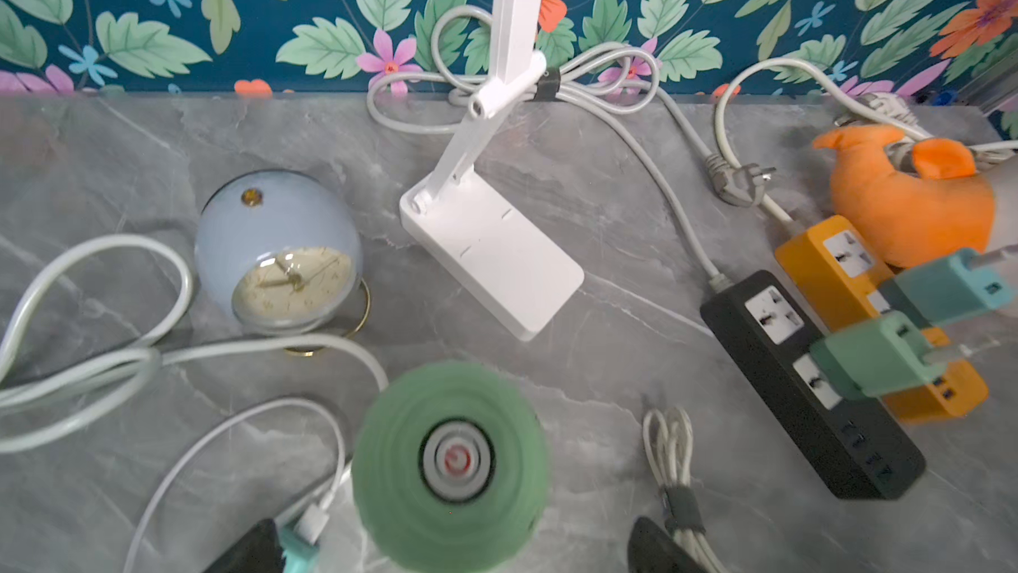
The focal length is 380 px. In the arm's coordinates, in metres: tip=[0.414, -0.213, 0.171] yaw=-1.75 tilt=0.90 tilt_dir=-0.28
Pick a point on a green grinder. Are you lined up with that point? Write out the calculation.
Green grinder: at (447, 468)
Where the gripper would land if it went straight down: (447, 528)
Error right in the picture: about 0.000 m
Error up in the picture: about 0.018 m
Picture right, in the arm's axes = (cos(yaw), sin(yaw)) = (cos(-1.75), sin(-1.75)) = (-0.178, -0.984)
Picture up, in the arm's axes = (-sin(yaw), cos(yaw)) = (0.984, -0.178)
Move = error right * picture right + error up * picture up = 0.000 * (-0.178, -0.984) + 0.018 * (0.984, -0.178) = (0.018, -0.003) m
New position = tip + move = (0.414, -0.213) + (0.018, -0.003) = (0.432, -0.216) m
Length of the move = sqrt(0.018^2 + (-0.003)^2) = 0.018 m
Lined up (within 0.02 m)? 0.018 < 0.02, so yes
